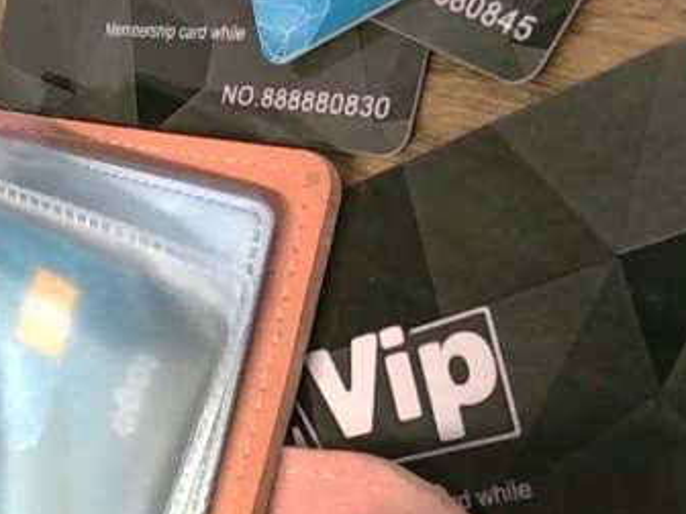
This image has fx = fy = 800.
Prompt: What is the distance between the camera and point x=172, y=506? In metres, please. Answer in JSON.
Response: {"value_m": 0.099}

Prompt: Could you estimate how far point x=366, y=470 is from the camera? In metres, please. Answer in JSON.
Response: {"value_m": 0.092}

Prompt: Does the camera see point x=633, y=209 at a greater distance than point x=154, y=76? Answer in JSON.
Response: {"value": false}

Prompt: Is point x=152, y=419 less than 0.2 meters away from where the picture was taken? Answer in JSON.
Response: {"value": true}

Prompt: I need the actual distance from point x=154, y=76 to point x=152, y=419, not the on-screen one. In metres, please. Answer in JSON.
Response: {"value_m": 0.053}

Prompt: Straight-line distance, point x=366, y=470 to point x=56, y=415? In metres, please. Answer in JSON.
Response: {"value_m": 0.044}

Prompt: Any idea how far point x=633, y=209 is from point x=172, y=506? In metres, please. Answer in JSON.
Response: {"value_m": 0.065}

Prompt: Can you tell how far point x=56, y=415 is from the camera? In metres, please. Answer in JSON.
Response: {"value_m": 0.106}

